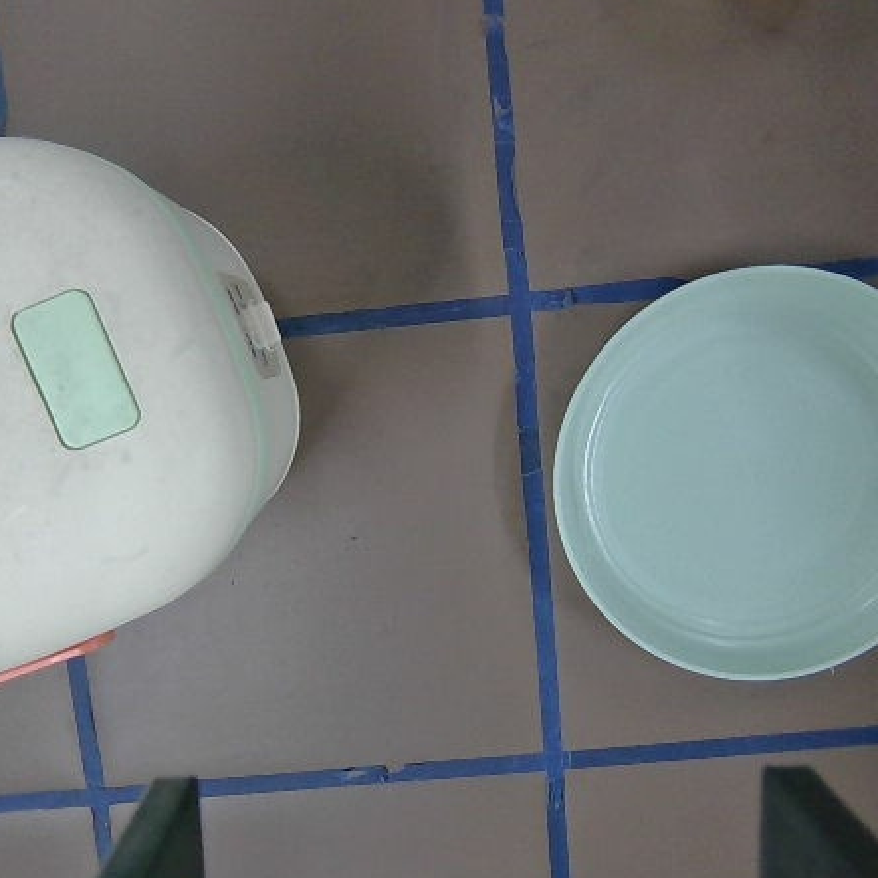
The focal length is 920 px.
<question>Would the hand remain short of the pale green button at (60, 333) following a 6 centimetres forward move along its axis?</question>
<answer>yep</answer>
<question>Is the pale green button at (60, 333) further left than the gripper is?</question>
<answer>yep</answer>
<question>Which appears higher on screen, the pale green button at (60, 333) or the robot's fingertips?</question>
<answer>the pale green button at (60, 333)</answer>
